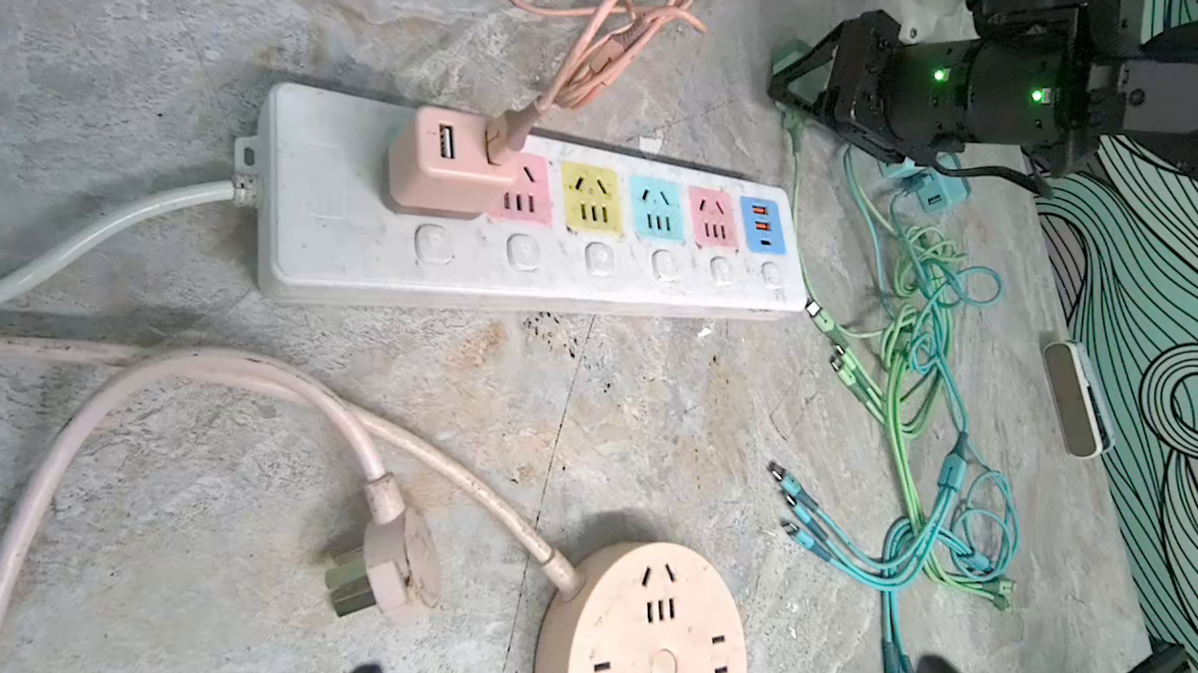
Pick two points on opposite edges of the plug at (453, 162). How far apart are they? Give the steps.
True span ≈ 4.7 cm
Opposite edges: (388, 157), (515, 168)
Span in the image = √((515 - 388)² + (168 - 157)²) = 127 px
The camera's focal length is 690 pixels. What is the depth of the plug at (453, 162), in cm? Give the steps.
Depth = focal length × true span / span in the image = 690 × 4.7 / 127 = 25.5 cm
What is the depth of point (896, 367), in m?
0.508
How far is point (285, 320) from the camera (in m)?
0.275
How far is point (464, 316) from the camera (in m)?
0.321
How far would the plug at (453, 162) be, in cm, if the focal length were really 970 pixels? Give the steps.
Depth = focal length × true span / span in the image = 970 × 4.7 / 127 = 35.9 cm
